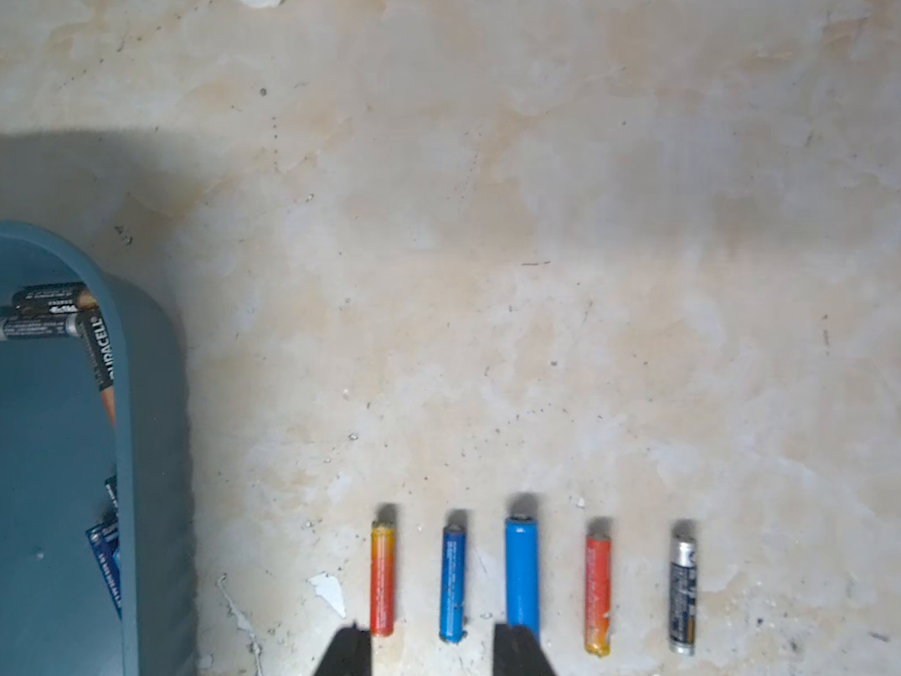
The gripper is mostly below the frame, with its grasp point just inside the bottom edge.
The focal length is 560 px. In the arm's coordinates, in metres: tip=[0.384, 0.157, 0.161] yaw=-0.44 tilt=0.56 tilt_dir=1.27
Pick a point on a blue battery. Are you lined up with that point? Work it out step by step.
Blue battery: at (454, 543)
Where the gripper would land: (438, 500)
Offset right in the picture ≈ 0.006 m
Offset up in the picture ≈ -0.015 m
Picture right, in the arm's axes = (cos(yaw), sin(yaw)) = (cos(-0.44), sin(-0.44)) = (0.905, -0.426)
Picture up, in the arm's axes = (-sin(yaw), cos(yaw)) = (0.426, 0.905)
Move = offset right × picture right + offset up × picture up = 0.006 × (0.905, -0.426) + (-0.015) × (0.426, 0.905) = (-0.001, -0.016) m
Goal = tip + move = (0.384, 0.157) + (-0.001, -0.016) = (0.383, 0.141) m
Length of the move = √((-0.001)² + (-0.016)²) = 0.016 m
Lined up (within 0.02 m)? 0.016 < 0.02, so yes
